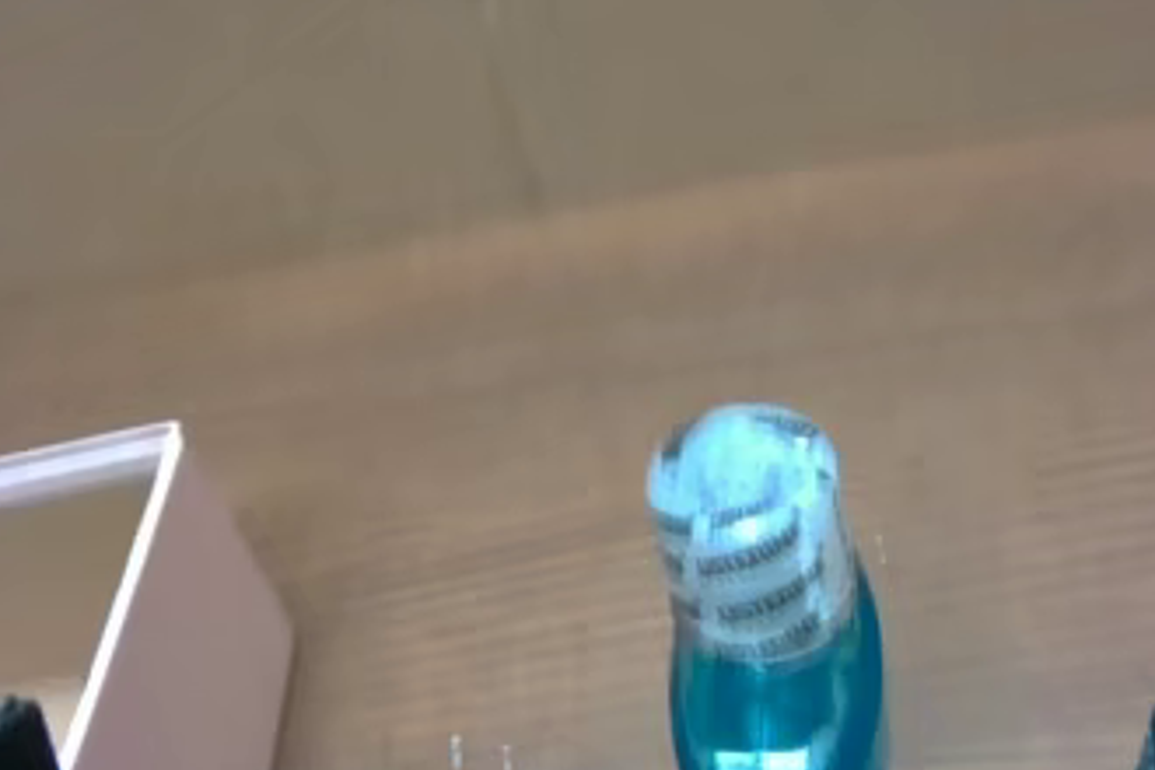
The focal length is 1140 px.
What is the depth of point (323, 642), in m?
0.413
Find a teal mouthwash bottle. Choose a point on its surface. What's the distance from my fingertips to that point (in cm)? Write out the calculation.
Where the fingertips would meet: at (575, 765), depth ≈ 9.5 cm
Teal mouthwash bottle: at (778, 635), depth ≈ 18.5 cm
Ahead = object depth - fingertip depth = 18.5 - 9.5 = 9.0 cm
Right of the fingertips ≈ 3.3 cm
Down from the fingertips ≈ 1.2 cm
Distance = √(ahead² + right² + down²) = √(9.0² + 3.3² + 1.2²) = 9.7 cm
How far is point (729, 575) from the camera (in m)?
0.180
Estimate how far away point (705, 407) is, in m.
0.471
